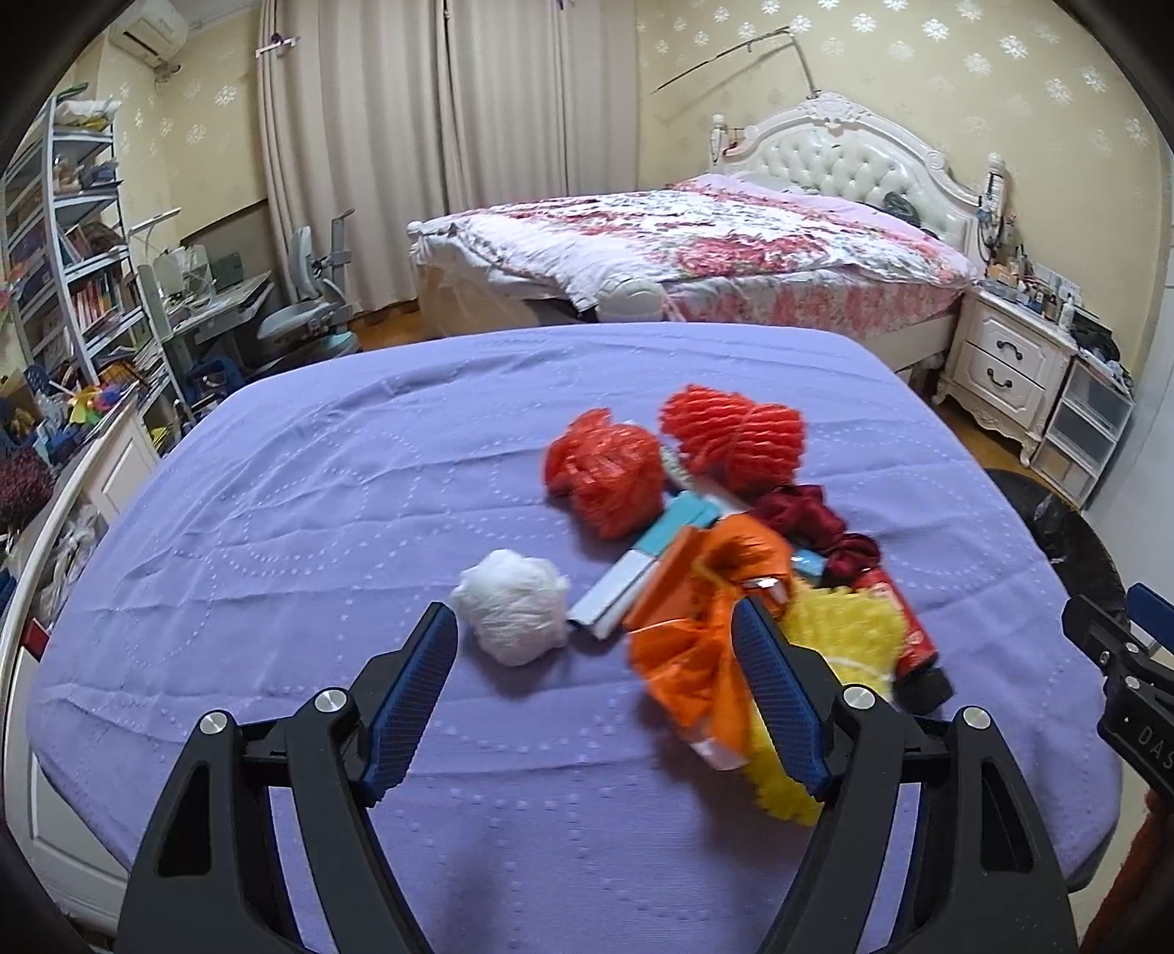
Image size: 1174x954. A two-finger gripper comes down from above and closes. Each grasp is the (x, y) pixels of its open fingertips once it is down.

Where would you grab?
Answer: [[439, 642], [595, 594]]

